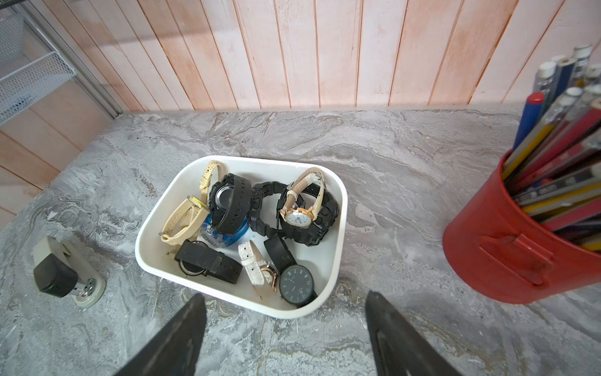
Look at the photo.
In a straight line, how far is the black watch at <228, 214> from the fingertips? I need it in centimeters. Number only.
16.5
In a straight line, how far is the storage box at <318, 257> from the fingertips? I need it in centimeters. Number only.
17.5
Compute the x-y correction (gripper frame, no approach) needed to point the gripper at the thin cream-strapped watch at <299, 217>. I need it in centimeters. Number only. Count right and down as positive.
1.0, 4.6
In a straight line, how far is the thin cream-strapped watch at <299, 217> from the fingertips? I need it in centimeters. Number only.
14.0
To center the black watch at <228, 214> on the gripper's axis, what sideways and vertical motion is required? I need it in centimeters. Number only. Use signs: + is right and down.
-7.1, 4.9
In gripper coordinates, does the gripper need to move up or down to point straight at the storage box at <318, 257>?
down
